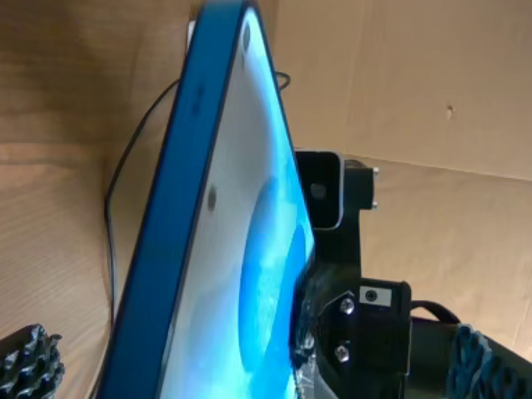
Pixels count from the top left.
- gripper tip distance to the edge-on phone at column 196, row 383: 2.8 centimeters
